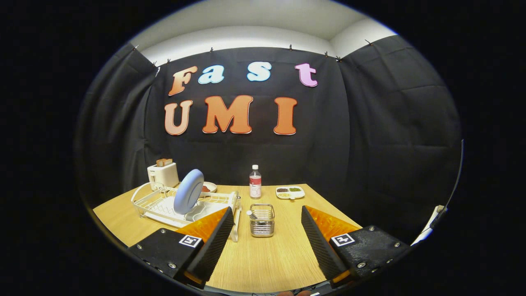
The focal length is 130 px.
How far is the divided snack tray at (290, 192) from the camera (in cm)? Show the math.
True span ≈ 15.1 cm
Edge pixels: (275, 192), (304, 192)
Span in the image = 304 - 275 = 29 px
Depth = focal length · true span / span in the image = 130 · 15.1 / 29 = 67.7 cm
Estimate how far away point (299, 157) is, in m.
0.910
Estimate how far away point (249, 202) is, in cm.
59.7
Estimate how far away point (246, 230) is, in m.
0.370
